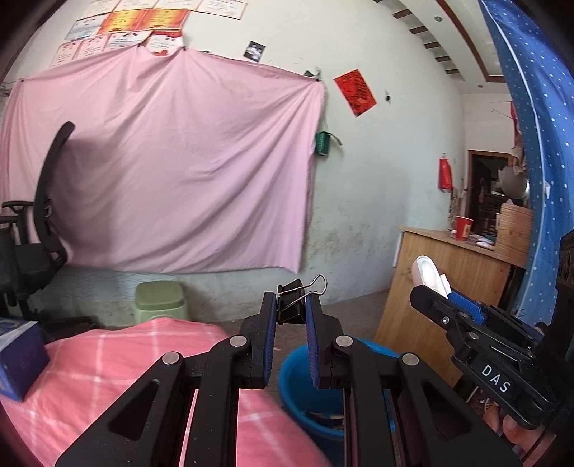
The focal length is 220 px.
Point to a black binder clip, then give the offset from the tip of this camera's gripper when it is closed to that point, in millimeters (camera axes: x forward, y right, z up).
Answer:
(295, 305), offset (-17, 4, 1)

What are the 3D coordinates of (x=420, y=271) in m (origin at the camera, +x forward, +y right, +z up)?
(0.142, 0.099, -0.022)

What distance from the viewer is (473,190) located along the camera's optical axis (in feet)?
8.220

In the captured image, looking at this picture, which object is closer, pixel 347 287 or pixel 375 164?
pixel 375 164

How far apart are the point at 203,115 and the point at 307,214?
30.15 inches

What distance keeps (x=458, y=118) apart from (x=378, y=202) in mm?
2519

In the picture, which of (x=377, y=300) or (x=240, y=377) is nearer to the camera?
(x=240, y=377)

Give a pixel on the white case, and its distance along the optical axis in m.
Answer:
(429, 273), 0.140 m

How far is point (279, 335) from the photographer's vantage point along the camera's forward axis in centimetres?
114.3

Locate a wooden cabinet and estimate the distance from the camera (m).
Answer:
[423,326], 0.578 m

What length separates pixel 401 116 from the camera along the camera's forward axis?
4.986 ft

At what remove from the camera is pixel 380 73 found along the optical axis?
51.73 inches

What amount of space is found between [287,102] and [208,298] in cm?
113.9

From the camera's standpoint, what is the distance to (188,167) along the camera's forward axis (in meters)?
0.883

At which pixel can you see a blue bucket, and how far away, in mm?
(305, 392), 425 mm

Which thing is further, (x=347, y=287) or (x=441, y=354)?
(x=347, y=287)

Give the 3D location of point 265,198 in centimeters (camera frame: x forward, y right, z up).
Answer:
(108.8, -11.1, 22.2)

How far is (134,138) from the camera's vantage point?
2.364 ft

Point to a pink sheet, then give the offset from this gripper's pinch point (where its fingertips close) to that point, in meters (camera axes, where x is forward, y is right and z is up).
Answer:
(172, 165), offset (0.716, -0.513, 0.376)

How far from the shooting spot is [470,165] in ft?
8.031

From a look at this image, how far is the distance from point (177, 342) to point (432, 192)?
100.03 inches

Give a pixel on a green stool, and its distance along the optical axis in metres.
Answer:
(161, 300), 0.775 metres

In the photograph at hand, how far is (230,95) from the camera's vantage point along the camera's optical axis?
87.4 centimetres
